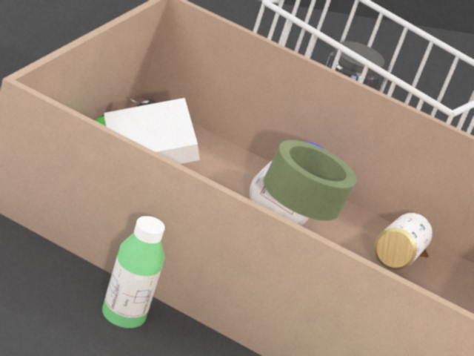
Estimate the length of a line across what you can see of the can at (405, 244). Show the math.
Real size ≈ 5.0 cm
Edge pixels: (388, 226), (417, 256)
Size in the image = √((417 − 388)² + (256 − 226)²) = 42 px
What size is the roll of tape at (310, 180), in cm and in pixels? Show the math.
Real size ≈ 10.0 cm
Edge pixels: (272, 161), (347, 199)
Size in the image = √((347 − 272)² + (199 − 161)²) = 84 px
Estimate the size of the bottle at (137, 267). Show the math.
Real size ≈ 13.0 cm
Edge pixels: (119, 326), (153, 217)
Size in the image = √((153 − 119)² + (326 − 217)²) = 114 px
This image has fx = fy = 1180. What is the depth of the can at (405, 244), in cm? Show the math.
Distance from the camera = focal length × real size ÷ size in the image = 1180 × 5.0 ÷ 42 = 140.5 cm
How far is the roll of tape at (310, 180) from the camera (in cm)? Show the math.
Distance from the camera = focal length × real size ÷ size in the image = 1180 × 10.0 ÷ 84 = 140.5 cm
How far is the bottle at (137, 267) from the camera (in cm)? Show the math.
Distance from the camera = focal length × real size ÷ size in the image = 1180 × 13.0 ÷ 114 = 134.6 cm
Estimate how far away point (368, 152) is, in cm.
161.0
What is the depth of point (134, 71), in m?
1.657
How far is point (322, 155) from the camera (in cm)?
146.5
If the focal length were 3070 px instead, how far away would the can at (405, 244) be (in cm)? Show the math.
Distance from the camera = focal length × real size ÷ size in the image = 3070 × 5.0 ÷ 42 = 365.5 cm
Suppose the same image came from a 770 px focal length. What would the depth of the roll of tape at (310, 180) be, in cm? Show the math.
Distance from the camera = focal length × real size ÷ size in the image = 770 × 10.0 ÷ 84 = 91.7 cm
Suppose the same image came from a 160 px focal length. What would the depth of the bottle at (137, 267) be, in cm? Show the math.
Distance from the camera = focal length × real size ÷ size in the image = 160 × 13.0 ÷ 114 = 18.2 cm
